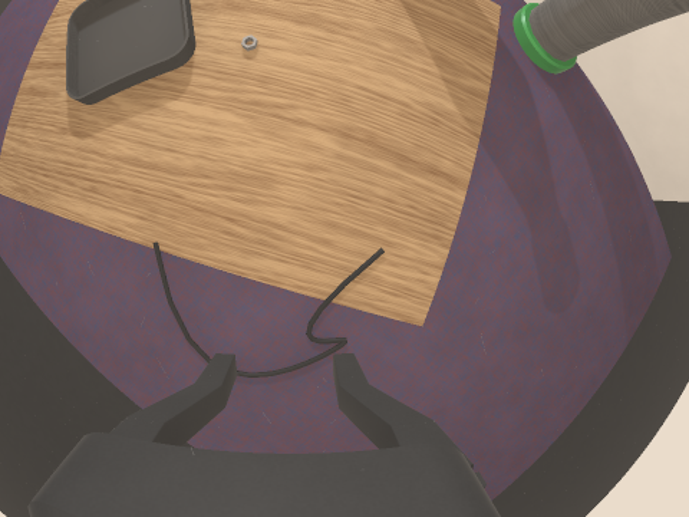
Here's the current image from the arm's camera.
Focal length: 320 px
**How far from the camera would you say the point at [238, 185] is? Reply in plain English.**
The distance between the lens and the point at [238, 185] is 259 millimeters.

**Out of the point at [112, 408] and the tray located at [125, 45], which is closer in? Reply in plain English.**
Looking at the point at [112, 408] and the tray located at [125, 45], the camera sits closer to the tray located at [125, 45].

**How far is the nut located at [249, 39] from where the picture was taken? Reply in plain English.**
From where the picture was taken, the nut located at [249, 39] is about 235 millimeters away.

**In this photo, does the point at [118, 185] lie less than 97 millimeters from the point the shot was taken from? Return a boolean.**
false

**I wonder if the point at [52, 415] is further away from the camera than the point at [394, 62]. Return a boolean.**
true

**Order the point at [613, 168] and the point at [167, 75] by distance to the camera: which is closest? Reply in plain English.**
From the camera's viewpoint, the closer of the point at [613, 168] and the point at [167, 75] is the point at [167, 75].

